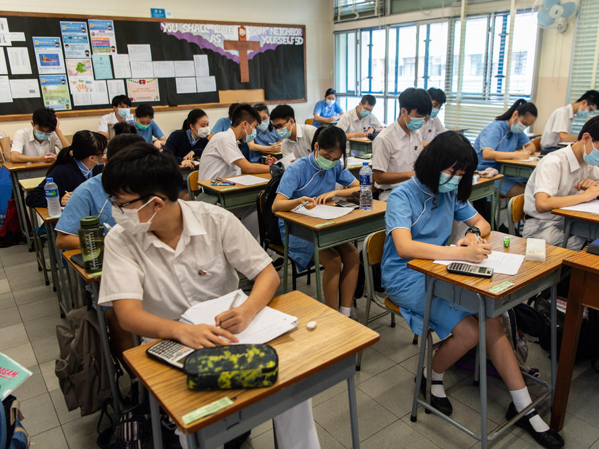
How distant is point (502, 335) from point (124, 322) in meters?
1.46

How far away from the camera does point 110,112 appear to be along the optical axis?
6558 mm

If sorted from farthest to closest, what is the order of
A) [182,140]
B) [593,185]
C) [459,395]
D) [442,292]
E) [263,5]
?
[263,5] > [182,140] > [593,185] > [459,395] > [442,292]

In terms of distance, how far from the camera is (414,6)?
686 centimetres

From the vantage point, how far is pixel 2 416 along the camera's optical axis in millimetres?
1321

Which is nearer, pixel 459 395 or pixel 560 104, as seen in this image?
pixel 459 395

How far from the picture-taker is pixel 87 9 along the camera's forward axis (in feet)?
20.3

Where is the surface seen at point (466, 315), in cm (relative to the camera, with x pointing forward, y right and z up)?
(185, 70, -38)

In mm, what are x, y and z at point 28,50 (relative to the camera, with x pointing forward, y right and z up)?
(5876, -3497, 2247)

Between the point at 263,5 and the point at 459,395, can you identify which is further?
the point at 263,5

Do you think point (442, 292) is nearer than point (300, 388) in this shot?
No

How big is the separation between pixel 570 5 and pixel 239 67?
16.0 ft

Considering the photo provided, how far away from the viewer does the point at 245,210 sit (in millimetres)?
3673

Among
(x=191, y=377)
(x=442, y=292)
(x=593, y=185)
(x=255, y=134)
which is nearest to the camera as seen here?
(x=191, y=377)

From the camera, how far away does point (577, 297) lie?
1.72 metres

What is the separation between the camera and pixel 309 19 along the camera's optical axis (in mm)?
8201

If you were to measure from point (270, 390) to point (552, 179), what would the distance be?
2425 millimetres

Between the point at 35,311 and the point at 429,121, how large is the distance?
4.58m

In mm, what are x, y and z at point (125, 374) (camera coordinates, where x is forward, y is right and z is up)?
(2382, -919, -792)

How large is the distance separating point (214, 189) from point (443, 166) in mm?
1861

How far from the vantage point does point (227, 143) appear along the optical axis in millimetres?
3871

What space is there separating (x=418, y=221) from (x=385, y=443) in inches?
39.0

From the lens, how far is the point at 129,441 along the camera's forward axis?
1.61 meters
